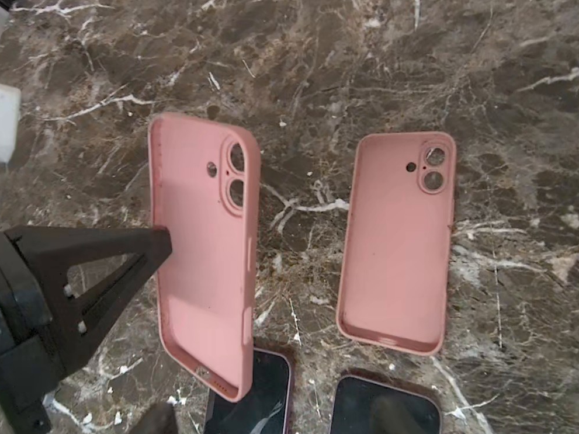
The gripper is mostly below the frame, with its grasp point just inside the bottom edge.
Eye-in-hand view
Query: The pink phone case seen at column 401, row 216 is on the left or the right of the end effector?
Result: right
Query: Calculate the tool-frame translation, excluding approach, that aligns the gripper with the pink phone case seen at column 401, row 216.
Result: right 99 millimeters, down 58 millimeters
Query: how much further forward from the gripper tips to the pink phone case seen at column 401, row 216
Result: 195 millimeters
